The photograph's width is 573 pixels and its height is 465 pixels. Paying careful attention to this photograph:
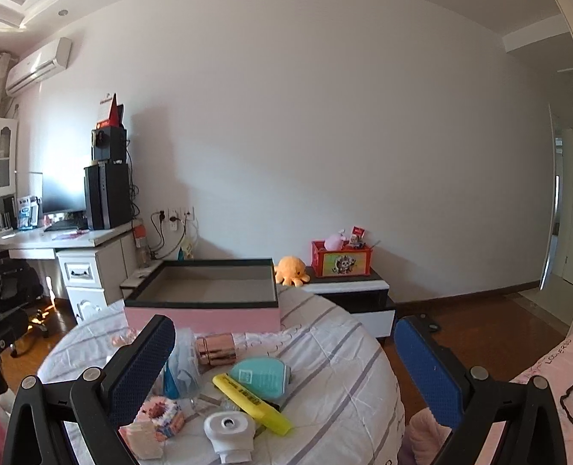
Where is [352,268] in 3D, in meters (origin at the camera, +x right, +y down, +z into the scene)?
(0.380, 0.204, 1.478)

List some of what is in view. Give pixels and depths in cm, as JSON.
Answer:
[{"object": "round table", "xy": [331, 399], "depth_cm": 26.7}, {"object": "yellow highlighter", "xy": [252, 404], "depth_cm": 23.5}, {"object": "big pink box", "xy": [203, 318], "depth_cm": 40.7}]

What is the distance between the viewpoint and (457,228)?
5.650 feet

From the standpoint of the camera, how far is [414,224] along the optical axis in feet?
5.518

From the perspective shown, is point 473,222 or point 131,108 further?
point 473,222

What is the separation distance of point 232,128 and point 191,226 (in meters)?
0.653

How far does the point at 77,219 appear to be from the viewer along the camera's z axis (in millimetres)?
1361

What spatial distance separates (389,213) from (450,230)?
1.873 feet

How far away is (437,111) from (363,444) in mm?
2020

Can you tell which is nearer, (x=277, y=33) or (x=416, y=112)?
(x=277, y=33)

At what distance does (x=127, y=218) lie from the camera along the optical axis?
140.1 centimetres

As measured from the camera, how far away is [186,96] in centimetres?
141.5

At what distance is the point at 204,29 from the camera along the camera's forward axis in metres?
1.326

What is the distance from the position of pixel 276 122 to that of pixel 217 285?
3.926 feet

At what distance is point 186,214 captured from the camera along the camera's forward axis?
60.96 inches

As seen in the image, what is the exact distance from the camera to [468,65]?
1.467 m

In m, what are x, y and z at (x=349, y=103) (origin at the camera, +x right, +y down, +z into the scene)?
(0.397, -0.820, 1.500)

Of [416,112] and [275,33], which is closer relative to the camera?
[275,33]
